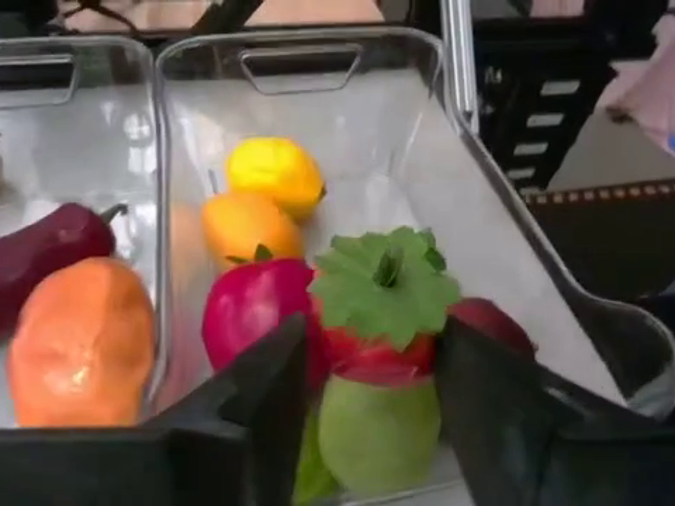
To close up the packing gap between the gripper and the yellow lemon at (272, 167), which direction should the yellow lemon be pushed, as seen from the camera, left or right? right
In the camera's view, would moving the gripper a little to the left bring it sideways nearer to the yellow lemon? yes
